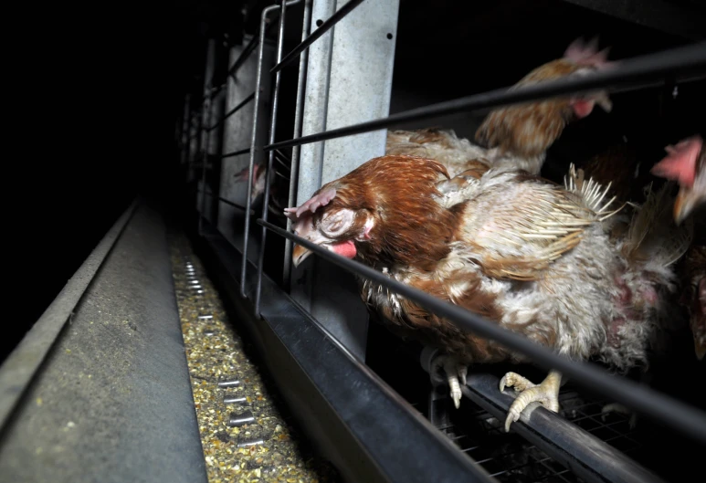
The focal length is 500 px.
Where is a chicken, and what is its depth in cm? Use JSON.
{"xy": [499, 262], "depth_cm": 42.5}
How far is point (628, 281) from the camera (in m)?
0.487
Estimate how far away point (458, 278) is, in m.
0.429
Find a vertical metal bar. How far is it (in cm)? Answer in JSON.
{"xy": [254, 150], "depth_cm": 57.3}
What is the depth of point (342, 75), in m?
0.497
